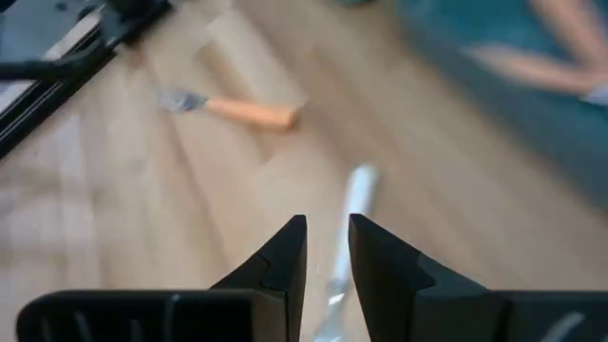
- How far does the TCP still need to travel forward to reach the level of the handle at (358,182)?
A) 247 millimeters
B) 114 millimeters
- B
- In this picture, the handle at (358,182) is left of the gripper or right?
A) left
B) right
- B
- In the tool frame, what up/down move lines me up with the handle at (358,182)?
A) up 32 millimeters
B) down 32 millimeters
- B
